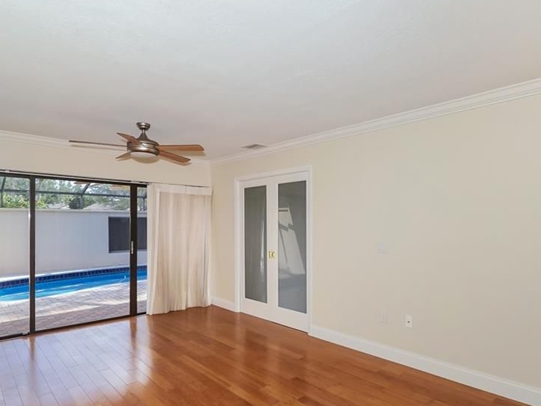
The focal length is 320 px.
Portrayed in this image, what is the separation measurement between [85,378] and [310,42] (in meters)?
3.62

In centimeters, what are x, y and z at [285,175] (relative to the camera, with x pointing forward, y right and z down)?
(489, 24, -41)

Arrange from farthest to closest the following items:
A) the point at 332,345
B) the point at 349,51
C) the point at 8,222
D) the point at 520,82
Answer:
the point at 8,222, the point at 332,345, the point at 520,82, the point at 349,51

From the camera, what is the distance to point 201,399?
2.79m

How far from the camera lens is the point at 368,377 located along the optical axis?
3086 mm

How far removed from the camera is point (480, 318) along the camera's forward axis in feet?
9.24

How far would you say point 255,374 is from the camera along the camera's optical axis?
3.22 metres

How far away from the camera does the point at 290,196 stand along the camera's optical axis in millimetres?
4795

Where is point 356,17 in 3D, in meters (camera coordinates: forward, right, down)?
(1.82, 0.49, -1.05)

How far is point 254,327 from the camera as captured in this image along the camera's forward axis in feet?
15.4

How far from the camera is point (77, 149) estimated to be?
4956 millimetres

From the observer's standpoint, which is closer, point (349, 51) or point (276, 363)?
point (349, 51)

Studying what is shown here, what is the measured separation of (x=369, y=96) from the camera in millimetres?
2970

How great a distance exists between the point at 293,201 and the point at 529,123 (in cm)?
290

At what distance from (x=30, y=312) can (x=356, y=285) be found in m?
4.40

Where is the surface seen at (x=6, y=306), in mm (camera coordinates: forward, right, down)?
(5223, -4008, 1585)

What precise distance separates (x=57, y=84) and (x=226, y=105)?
140 centimetres

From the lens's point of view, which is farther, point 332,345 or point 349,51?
point 332,345

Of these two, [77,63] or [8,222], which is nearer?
[77,63]

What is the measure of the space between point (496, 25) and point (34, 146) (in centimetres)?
535

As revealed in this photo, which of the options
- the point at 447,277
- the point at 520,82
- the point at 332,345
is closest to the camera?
the point at 520,82

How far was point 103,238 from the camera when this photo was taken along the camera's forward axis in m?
6.48

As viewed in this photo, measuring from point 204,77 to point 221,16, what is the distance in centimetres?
83
